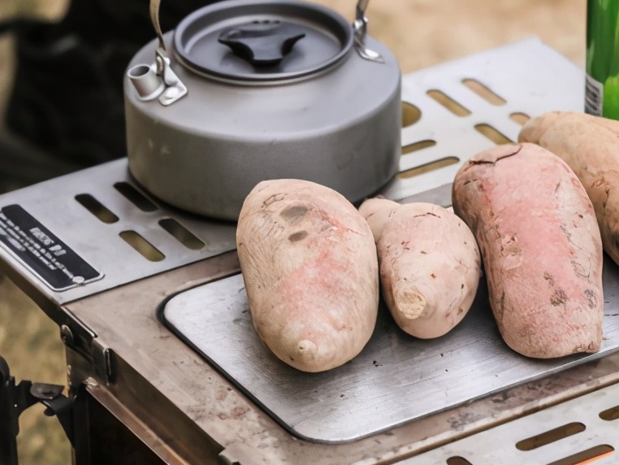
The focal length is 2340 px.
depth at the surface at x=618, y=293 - 117cm
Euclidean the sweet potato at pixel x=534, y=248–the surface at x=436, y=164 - 19cm
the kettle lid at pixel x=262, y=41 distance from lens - 127cm
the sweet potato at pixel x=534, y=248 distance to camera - 113cm
